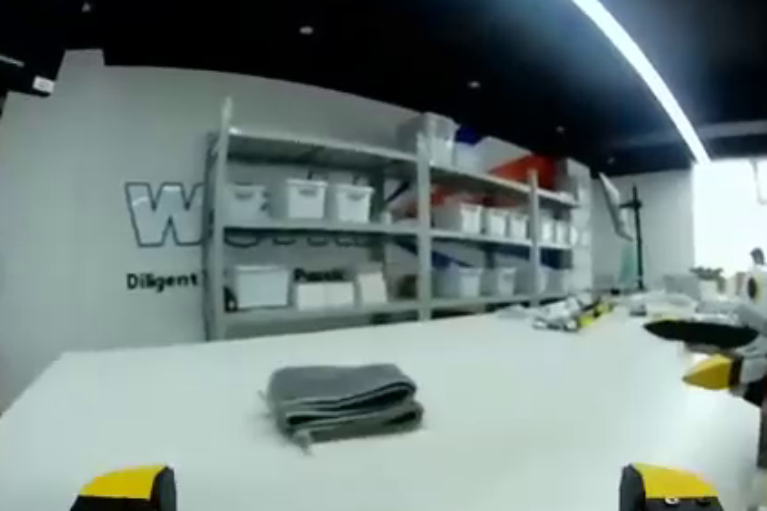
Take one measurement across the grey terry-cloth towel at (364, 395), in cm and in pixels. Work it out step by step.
True size: about 17.5 cm
Opposite edges: (273, 411), (416, 387)
Size in the image = sqrt((416 - 273)^2 + (411 - 387)^2) = 145 px
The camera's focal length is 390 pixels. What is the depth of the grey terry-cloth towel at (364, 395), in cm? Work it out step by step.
Distance from the camera = focal length * true size / size in the image = 390 * 17.5 / 145 = 47.1 cm
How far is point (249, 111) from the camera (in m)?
2.621
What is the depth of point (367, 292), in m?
2.931
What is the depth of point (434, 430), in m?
0.466
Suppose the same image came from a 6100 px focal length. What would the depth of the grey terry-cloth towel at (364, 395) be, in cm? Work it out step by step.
Distance from the camera = focal length * true size / size in the image = 6100 * 17.5 / 145 = 736.2 cm
